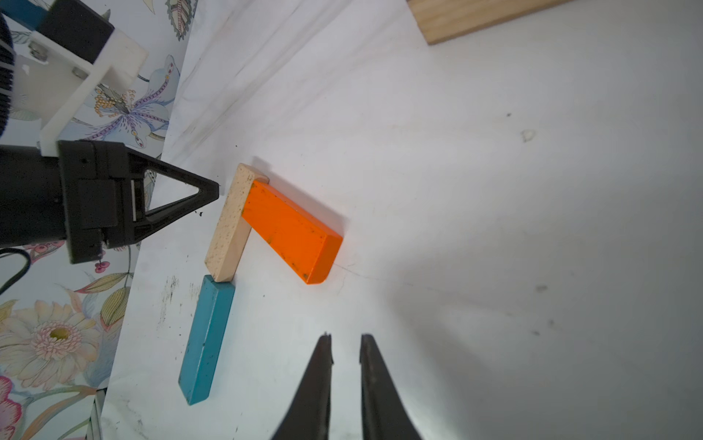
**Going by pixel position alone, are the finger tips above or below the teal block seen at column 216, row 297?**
Below.

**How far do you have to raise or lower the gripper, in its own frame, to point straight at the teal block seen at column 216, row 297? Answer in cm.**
Down by 5.2cm.

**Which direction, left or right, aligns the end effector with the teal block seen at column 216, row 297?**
Left.

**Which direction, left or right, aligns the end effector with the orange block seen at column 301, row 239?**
Left.

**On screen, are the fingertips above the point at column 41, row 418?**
Yes.

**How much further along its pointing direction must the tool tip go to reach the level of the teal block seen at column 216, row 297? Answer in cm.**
7.9cm.

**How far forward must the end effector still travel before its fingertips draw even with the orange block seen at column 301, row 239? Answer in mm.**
56mm.

